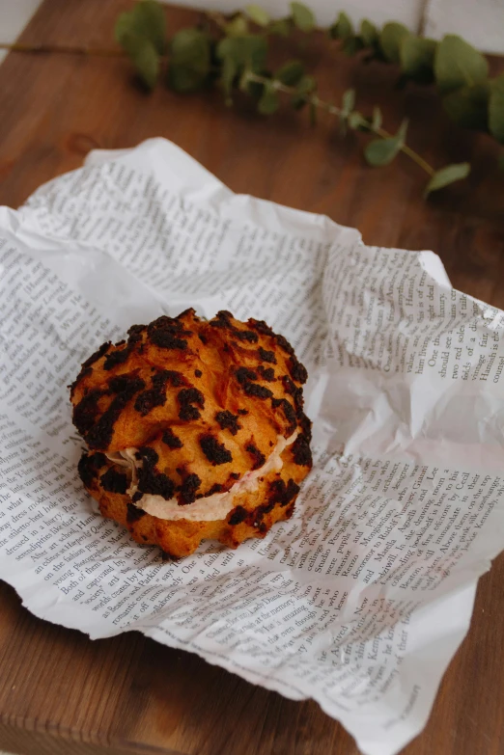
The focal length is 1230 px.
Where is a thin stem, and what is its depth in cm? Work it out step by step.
Pixel: (339, 112)
Endpoints: (250, 73), (434, 170)
Apparent size = sqrt((434 - 250)^2 + (170 - 73)^2) = 208 px
Real size ≈ 9.7 cm
Depth = focal length * real size / apparent size = 1230 * 9.7 / 208 = 57.4 cm
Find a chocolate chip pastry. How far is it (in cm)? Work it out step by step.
Pixel: (194, 431)
Endpoints: (84, 439), (310, 423)
Apparent size = sqrt((310 - 84)^2 + (439 - 423)^2) = 227 px
Real size ≈ 7.8 cm
Depth = focal length * real size / apparent size = 1230 * 7.8 / 227 = 42.3 cm
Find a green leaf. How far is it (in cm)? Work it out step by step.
Pixel: (189, 60)
Endpoints: (184, 91), (193, 29)
Apparent size = sqrt((193 - 184)^2 + (91 - 29)^2) = 63 px
Real size ≈ 3.0 cm
Depth = focal length * real size / apparent size = 1230 * 3.0 / 63 = 58.6 cm
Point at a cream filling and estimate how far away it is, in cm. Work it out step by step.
Pixel: (201, 504)
Endpoints: (129, 495), (282, 466)
Apparent size = sqrt((282 - 129)^2 + (495 - 466)^2) = 156 px
Real size ≈ 5.3 cm
Depth = focal length * real size / apparent size = 1230 * 5.3 / 156 = 41.8 cm
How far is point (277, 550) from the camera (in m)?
0.43
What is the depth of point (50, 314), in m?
0.48
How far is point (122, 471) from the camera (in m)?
0.43
